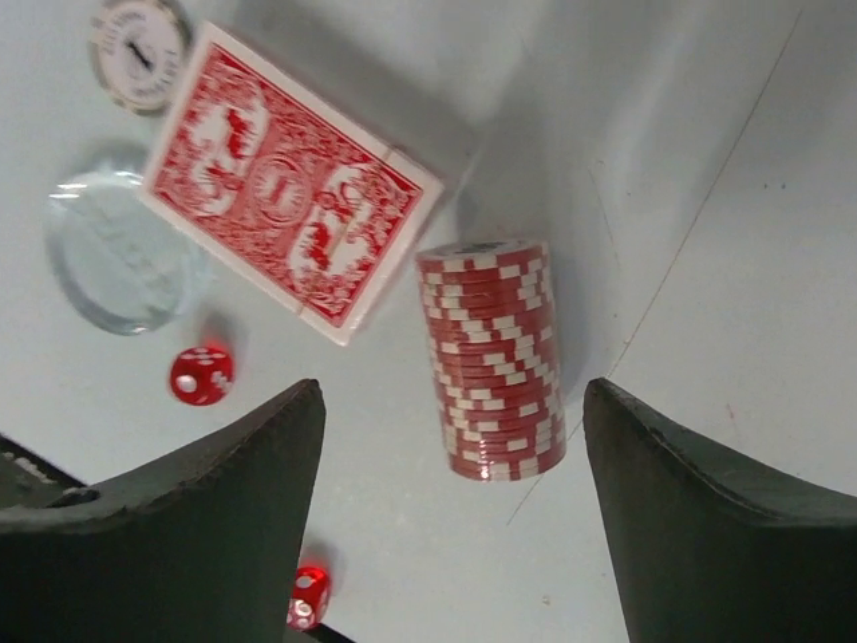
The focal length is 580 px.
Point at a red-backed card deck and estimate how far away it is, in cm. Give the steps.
Location: (296, 194)
Edge pixels: (170, 110), (396, 266)
Apparent span = √((396 - 170)² + (266 - 110)²) = 275 px
True span ≈ 9.0 cm
Distance from the camera = focal length × true span / apparent span = 580 × 9.0 / 275 = 19.0 cm
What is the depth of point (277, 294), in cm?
19.5
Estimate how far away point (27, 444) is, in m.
0.267
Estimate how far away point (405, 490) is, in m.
0.227
